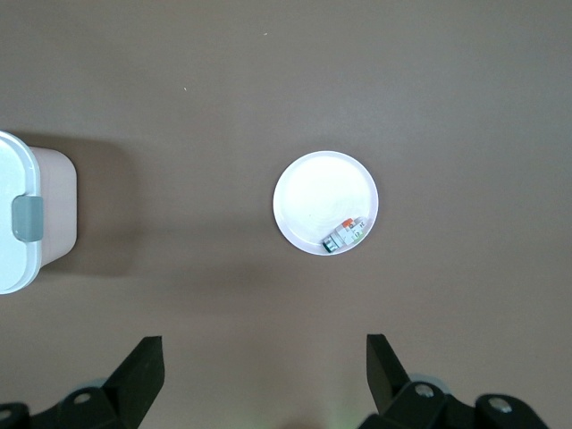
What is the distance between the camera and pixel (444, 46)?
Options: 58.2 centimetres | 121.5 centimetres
58.2 centimetres
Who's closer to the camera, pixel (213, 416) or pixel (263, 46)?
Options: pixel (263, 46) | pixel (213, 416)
pixel (263, 46)
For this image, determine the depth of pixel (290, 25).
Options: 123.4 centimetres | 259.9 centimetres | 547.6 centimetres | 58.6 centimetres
58.6 centimetres
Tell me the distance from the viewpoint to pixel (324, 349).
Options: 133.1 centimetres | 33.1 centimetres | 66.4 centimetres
66.4 centimetres
